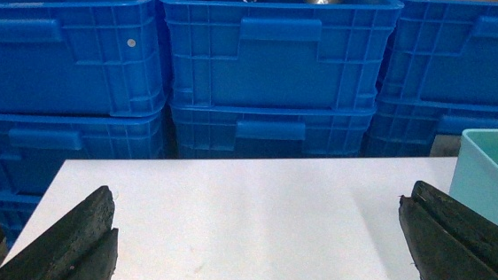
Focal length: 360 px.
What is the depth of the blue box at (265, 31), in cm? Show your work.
True size ≈ 29.1 cm
Opposite edges: (170, 29), (389, 34)
Size in the image = √((389 - 170)² + (34 - 29)²) = 219 px
Depth = focal length · true size / size in the image = 360 · 29.1 / 219 = 47.8 cm
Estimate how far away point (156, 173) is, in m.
0.491
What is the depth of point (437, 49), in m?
0.517
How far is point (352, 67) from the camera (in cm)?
49.9
